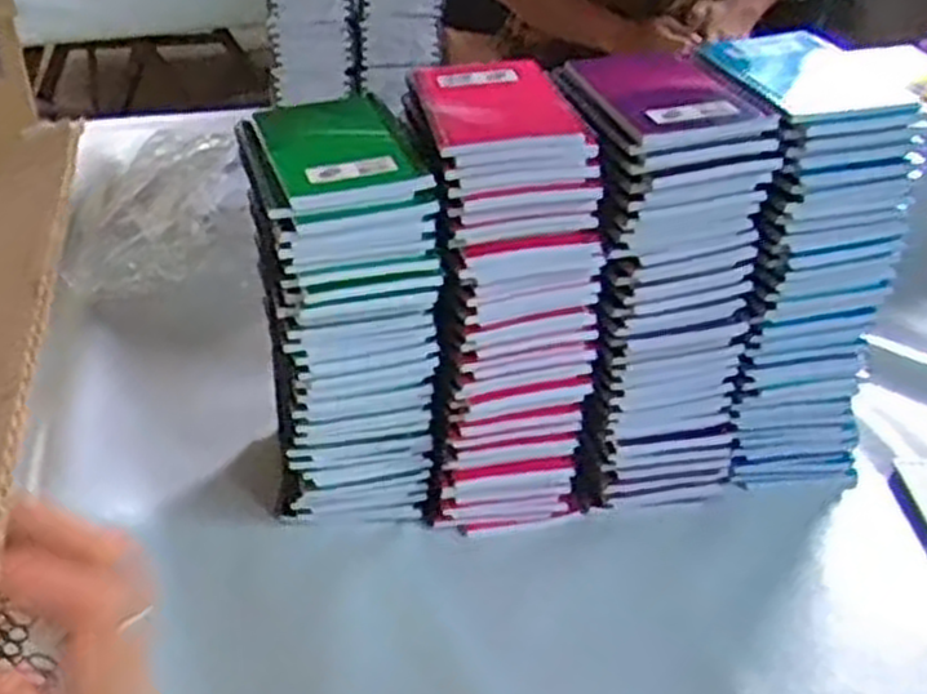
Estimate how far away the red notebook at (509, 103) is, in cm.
60.7
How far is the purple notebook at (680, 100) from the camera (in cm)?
60.1
